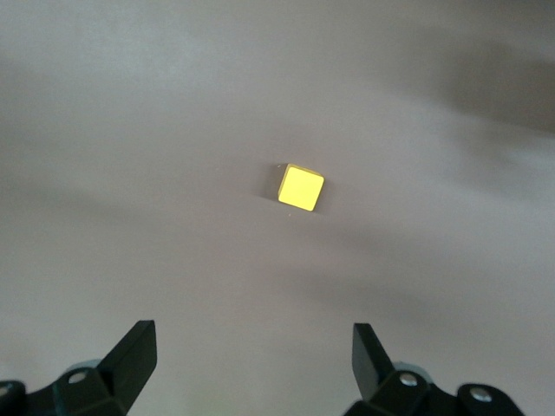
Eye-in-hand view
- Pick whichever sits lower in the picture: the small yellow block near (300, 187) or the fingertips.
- the fingertips
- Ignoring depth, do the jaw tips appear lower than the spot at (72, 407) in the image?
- no
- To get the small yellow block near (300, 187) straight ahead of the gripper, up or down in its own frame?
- up
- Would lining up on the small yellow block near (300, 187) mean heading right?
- yes
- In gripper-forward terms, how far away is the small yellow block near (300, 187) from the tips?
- 0.30 m
